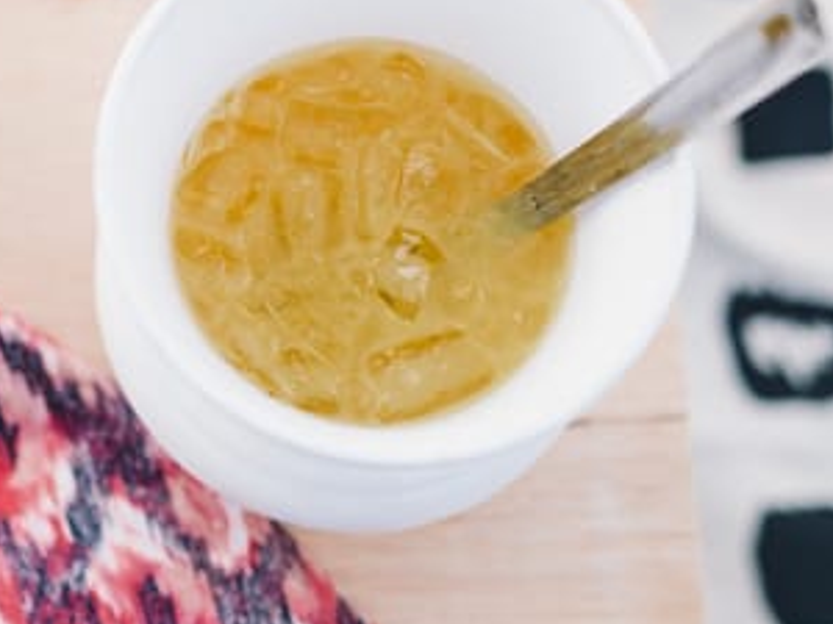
<question>What's the length of the vector from the gold spoon at [684, 104] to the white bowl at [428, 6]?</question>
<answer>Roughly 4.8 inches in a straight line.</answer>
<question>Which has the lower depth value, the gold spoon or the yellow drink at [365, 231]?</question>
<answer>the gold spoon</answer>
<question>How far from the camera would you say the white bowl is?</question>
<answer>Estimated at 30.5 inches.</answer>
<question>Can you tell how far the point at [356, 558] is from the camera?</question>
<answer>Estimated at 34.6 inches.</answer>
